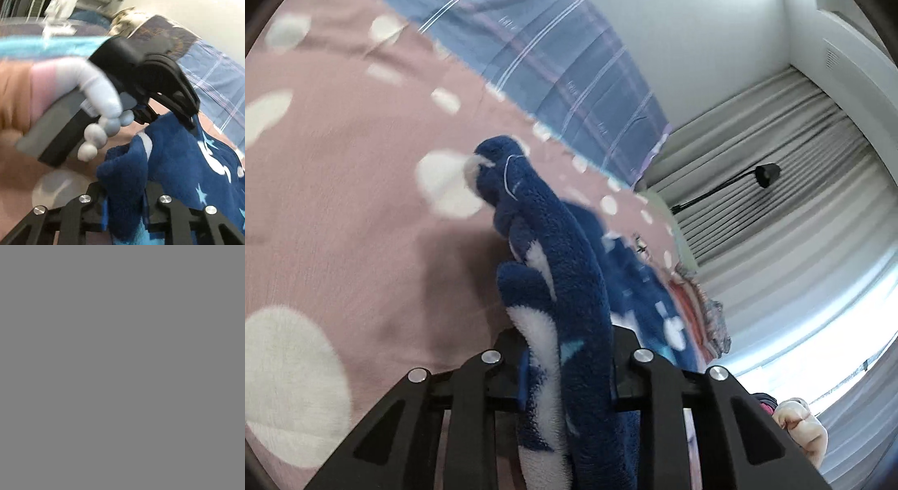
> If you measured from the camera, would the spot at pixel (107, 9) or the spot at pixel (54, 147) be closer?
the spot at pixel (54, 147)
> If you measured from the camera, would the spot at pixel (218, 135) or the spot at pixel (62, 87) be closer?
the spot at pixel (62, 87)
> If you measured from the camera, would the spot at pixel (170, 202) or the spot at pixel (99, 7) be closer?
the spot at pixel (170, 202)
